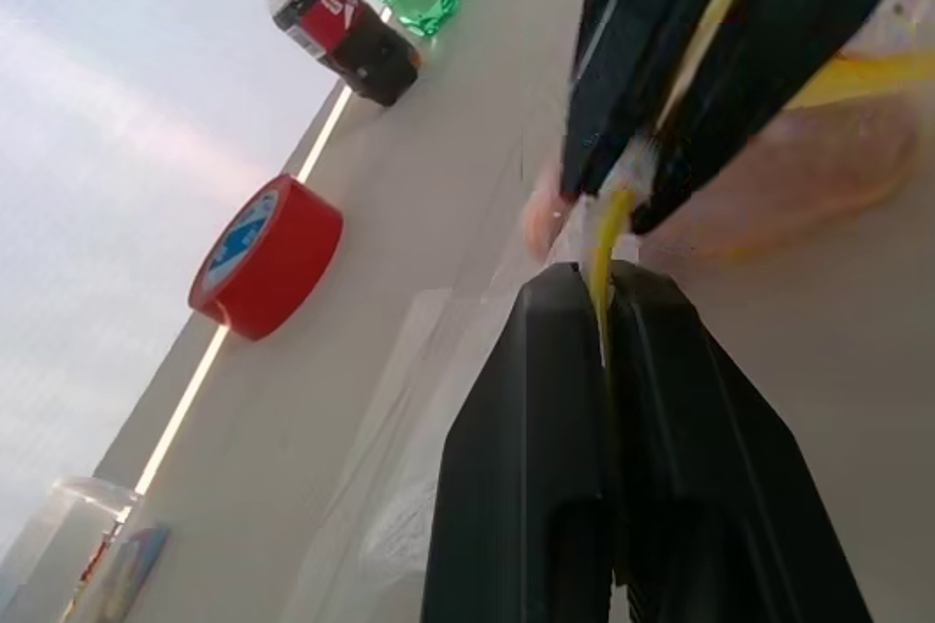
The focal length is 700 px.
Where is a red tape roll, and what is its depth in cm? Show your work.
Pixel: (274, 250)
Opposite edges: (223, 323), (313, 193)
Apparent size = sqrt((313 - 223)^2 + (323 - 193)^2) = 158 px
True size ≈ 10.2 cm
Distance from the camera = focal length * true size / apparent size = 700 * 10.2 / 158 = 45.2 cm
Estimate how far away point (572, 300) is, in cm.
7.8
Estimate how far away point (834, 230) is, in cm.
17.7
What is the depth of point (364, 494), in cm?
26.3
